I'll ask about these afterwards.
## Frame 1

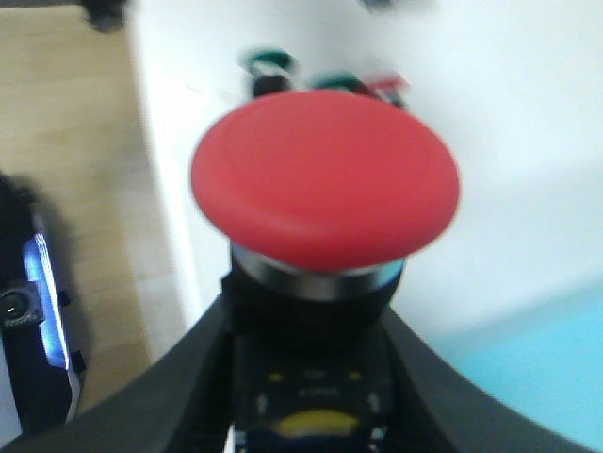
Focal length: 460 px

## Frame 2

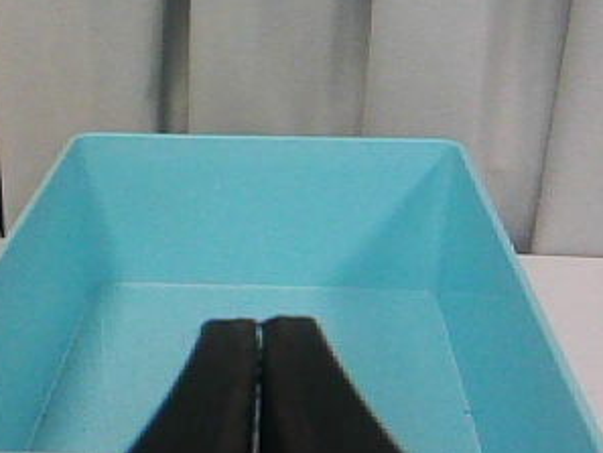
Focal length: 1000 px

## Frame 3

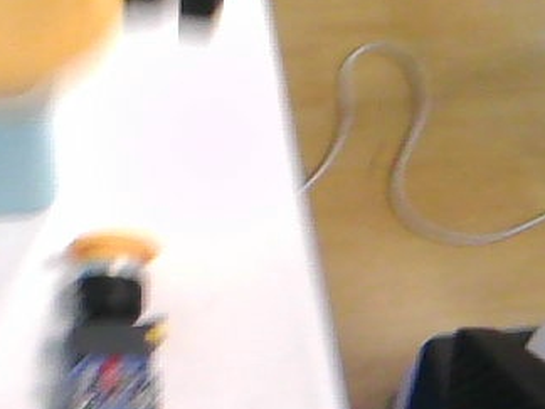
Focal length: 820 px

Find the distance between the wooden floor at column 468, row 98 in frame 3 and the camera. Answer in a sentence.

The camera is 134.3 cm from the wooden floor at column 468, row 98 in frame 3.

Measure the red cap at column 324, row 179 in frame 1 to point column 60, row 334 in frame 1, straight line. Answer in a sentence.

I'd say 98.7 cm.

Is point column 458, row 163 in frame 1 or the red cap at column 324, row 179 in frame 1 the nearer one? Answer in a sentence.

The red cap at column 324, row 179 in frame 1 is closer to the camera.

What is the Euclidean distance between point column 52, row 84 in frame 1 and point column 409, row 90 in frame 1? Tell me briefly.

Around 97.0 cm, point to point.

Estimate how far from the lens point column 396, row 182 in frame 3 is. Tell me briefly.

Looks like 126.5 cm.

